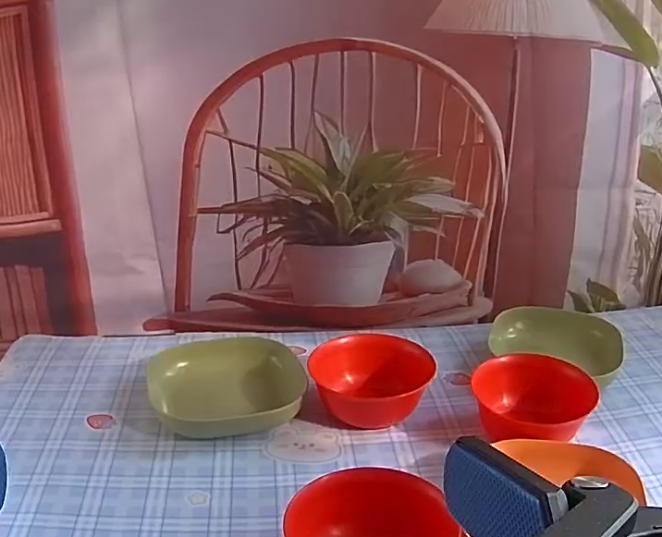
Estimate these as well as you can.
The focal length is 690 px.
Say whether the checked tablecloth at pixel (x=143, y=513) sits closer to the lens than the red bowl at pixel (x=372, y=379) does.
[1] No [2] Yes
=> [2]
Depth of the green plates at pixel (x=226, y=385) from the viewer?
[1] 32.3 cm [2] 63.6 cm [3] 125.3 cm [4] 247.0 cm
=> [2]
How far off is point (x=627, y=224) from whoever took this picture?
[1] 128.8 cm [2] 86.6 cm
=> [2]
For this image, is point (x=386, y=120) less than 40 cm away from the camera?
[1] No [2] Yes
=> [1]
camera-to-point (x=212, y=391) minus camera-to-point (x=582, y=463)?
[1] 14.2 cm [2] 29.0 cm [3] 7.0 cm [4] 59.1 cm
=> [1]
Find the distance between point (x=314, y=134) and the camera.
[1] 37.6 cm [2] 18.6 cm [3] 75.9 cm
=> [3]
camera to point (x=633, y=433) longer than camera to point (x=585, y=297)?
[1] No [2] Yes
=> [1]
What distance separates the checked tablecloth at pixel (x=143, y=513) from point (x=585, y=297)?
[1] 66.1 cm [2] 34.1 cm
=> [1]
